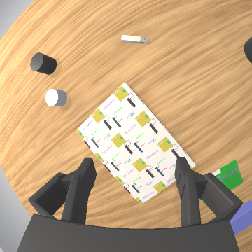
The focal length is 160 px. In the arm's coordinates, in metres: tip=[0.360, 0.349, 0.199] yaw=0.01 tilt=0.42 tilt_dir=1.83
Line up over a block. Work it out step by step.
Block: pixel (244, 217)
Where the gripper would land: (146, 143)
Error right in the image ≈ 0.193 m
Error up in the image ≈ -0.150 m
Image right, in the arm's axes = (cos(yaw), sin(yaw)) = (cos(0.01), sin(0.01)) = (1.000, 0.010)
Image up, in the arm's axes = (-sin(yaw), cos(yaw)) = (-0.010, 1.000)
Move = error right × image right + error up × image up = 0.193 × (1.000, 0.010) + (-0.150) × (-0.010, 1.000) = (0.195, -0.148) m
Goal = tip + move = (0.360, 0.349) + (0.195, -0.148) = (0.555, 0.201) m
Distance to move = √(0.195² + (-0.148)²) = 0.245 m
Already lined up (within 0.02 m)? 0.245 ≥ 0.02, so no
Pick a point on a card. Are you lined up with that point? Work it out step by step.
Card: pixel (229, 175)
Where the gripper would land: (146, 143)
Error right in the image ≈ 0.148 m
Error up in the image ≈ -0.064 m
Image right, in the arm's axes = (cos(yaw), sin(yaw)) = (cos(0.01), sin(0.01)) = (1.000, 0.010)
Image up, in the arm's axes = (-sin(yaw), cos(yaw)) = (-0.010, 1.000)
Move = error right × image right + error up × image up = 0.148 × (1.000, 0.010) + (-0.064) × (-0.010, 1.000) = (0.149, -0.063) m
Goal = tip + move = (0.360, 0.349) + (0.149, -0.063) = (0.509, 0.286) m
Distance to move = √(0.149² + (-0.063)²) = 0.162 m
Lined up (within 0.02 m)? 0.162 ≥ 0.02, so no
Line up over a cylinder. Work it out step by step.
Cylinder: pixel (43, 64)
Where the gripper would land: (146, 143)
Error right in the image ≈ -0.181 m
Error up in the image ≈ 0.141 m
Image right, in the arm's axes = (cos(yaw), sin(yaw)) = (cos(0.01), sin(0.01)) = (1.000, 0.010)
Image up, in the arm's axes = (-sin(yaw), cos(yaw)) = (-0.010, 1.000)
Move = error right × image right + error up × image up = -0.181 × (1.000, 0.010) + 0.141 × (-0.010, 1.000) = (-0.182, 0.139) m
Goal = tip + move = (0.360, 0.349) + (-0.182, 0.139) = (0.178, 0.488) m
Distance to move = √((-0.182)² + 0.139²) = 0.229 m
Already lined up (within 0.02 m)? 0.229 ≥ 0.02, so no
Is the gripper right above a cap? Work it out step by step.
Cap: pixel (56, 97)
Where the gripper would land: (146, 143)
Error right in the image ≈ -0.153 m
Error up in the image ≈ 0.078 m
Image right, in the arm's axes = (cos(yaw), sin(yaw)) = (cos(0.01), sin(0.01)) = (1.000, 0.010)
Image up, in the arm's axes = (-sin(yaw), cos(yaw)) = (-0.010, 1.000)
Move = error right × image right + error up × image up = -0.153 × (1.000, 0.010) + 0.078 × (-0.010, 1.000) = (-0.154, 0.076) m
Goal = tip + move = (0.360, 0.349) + (-0.154, 0.076) = (0.206, 0.425) m
Distance to move = √((-0.154)² + 0.076²) = 0.172 m
Lined up (within 0.02 m)? 0.172 ≥ 0.02, so no
